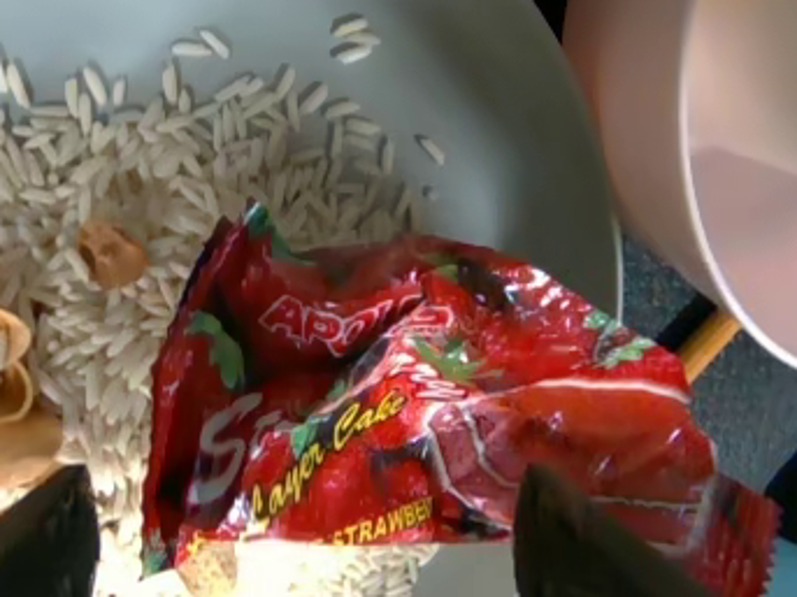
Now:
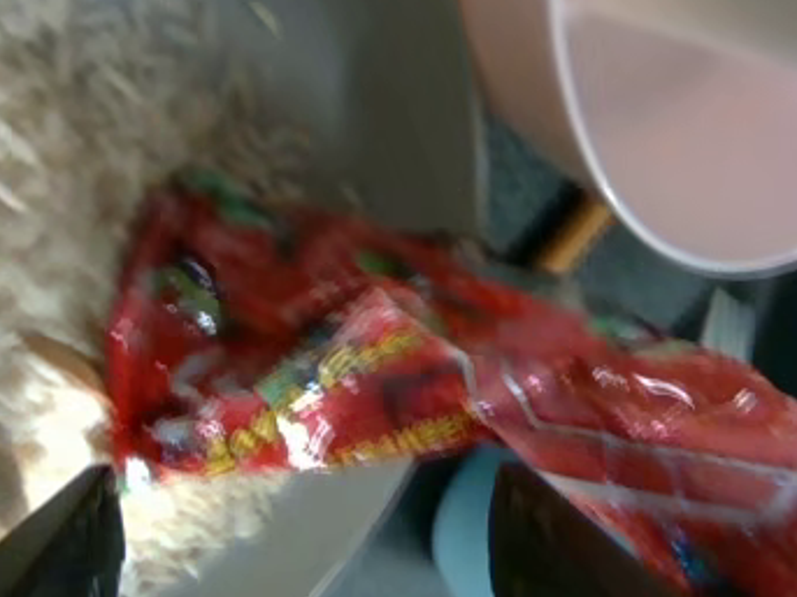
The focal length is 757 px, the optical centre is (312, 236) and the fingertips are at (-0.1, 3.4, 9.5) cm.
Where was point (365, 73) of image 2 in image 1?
[515, 195]
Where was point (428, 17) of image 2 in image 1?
[572, 151]
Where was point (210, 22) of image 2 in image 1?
[389, 158]
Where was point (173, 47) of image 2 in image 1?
[360, 178]
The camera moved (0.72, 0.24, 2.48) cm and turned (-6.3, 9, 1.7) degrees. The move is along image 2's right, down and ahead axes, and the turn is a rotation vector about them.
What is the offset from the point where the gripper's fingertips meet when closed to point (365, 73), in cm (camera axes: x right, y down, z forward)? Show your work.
Match in image 1: (515, 195)
Lens distortion: small
Without the rotation = (515, 195) rotated by (6.3, -9, -1.7) degrees = (391, 109)
Disparity in y = 109 − 73 = 36 px
Pixels from centre = 109 − 236 = -127 px
Depth = (focal length × move down − pixels from centre × move ahead) ÷ disparity = (757 × 0.24 − (-127) × 2.48) ÷ 36 = (181.68 − (-314.96)) ÷ 36 = 496.64 ÷ 36 = 13.8 cm
Right of the camera = (x − centre x) × depth ÷ focal length = (365 − 312) × 13.8 ÷ 757 = 1.0 cm
Down from the camera = (y − centre y) × depth ÷ focal length = (73 − 236) × 13.8 ÷ 757 = -3.0 cm
Offset = (right, down, depth) − fingertips = (1.0, -3.0, 13.8) − (-0.1, 3.4, 9.5) = (1.1, -6.4, 4.3) cm
Between the fingers? no
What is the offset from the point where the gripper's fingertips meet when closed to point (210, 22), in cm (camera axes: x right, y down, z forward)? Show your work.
Match in image 1: (389, 158)
Lens distortion: small
Without the rotation = (389, 158) rotated by (6.3, -9, -1.7) degrees = (266, 72)
Disparity in x = 266 − 210 = 56 px
Pixels from centre = 266 − 312 = -46 px
Depth = (focal length × move right − pixels from centre × move ahead) ÷ disparity = (757 × 0.72 − (-46) × 2.48) ÷ 56 = (545.04 − (-114.08)) ÷ 56 = 659.12 ÷ 56 = 11.8 cm
Right of the camera = (x − centre x) × depth ÷ focal length = (210 − 312) × 11.8 ÷ 757 = -1.6 cm
Down from the camera = (y − centre y) × depth ÷ focal length = (22 − 236) × 11.8 ÷ 757 = -3.3 cm
Offset = (right, down, depth) − fingertips = (-1.6, -3.3, 11.8) − (-0.1, 3.4, 9.5) = (-1.5, -6.7, 2.3) cm
Between the fingers? no
